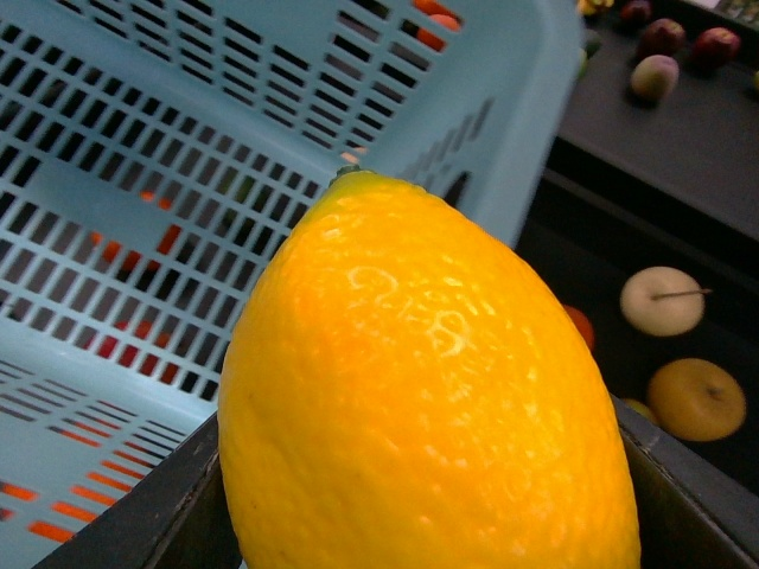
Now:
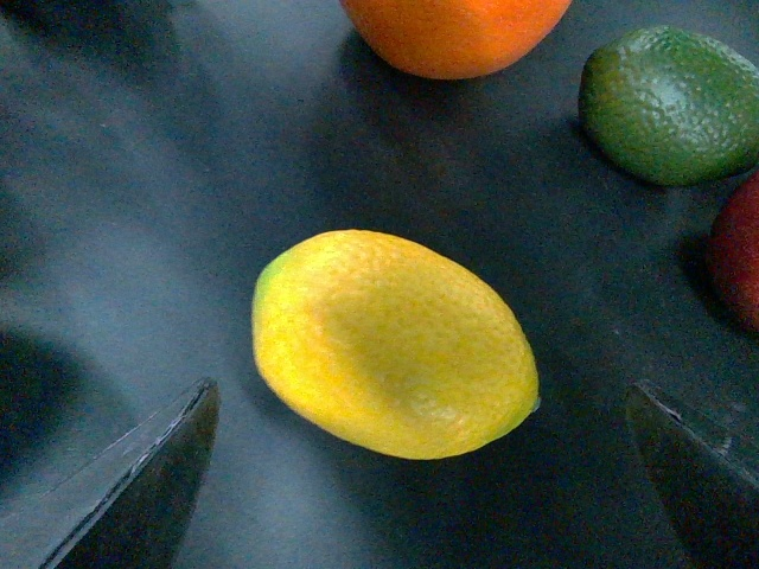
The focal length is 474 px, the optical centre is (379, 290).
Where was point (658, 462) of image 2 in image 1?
on the gripper
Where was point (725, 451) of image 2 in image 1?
on the gripper
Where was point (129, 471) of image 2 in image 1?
on the gripper
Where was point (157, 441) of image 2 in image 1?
on the gripper
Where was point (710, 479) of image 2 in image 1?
on the gripper
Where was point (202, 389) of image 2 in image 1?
on the gripper
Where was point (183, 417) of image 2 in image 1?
on the gripper
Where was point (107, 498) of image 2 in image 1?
on the gripper
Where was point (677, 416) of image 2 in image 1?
on the gripper
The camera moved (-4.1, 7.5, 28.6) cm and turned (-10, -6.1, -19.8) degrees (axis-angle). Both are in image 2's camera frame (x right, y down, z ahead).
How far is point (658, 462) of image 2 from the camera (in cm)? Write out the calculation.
Same point in image 1: it moves with the camera, so can't triangulate
Estimated depth ~ 9.1 cm
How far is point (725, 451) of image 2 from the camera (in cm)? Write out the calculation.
Same point in image 1: it moves with the camera, so can't triangulate
Estimated depth ~ 7.6 cm
